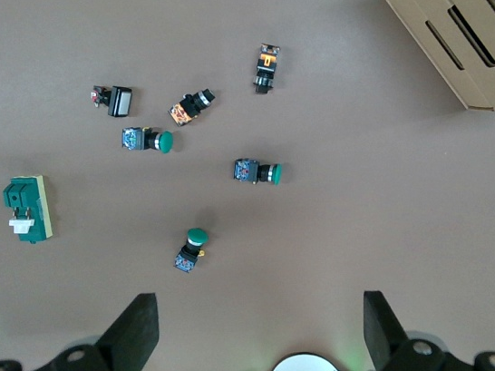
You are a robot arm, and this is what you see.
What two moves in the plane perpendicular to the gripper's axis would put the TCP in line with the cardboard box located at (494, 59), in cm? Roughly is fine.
Go 26 centimetres right and 16 centimetres up.

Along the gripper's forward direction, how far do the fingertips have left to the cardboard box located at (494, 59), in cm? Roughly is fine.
Approx. 26 centimetres.

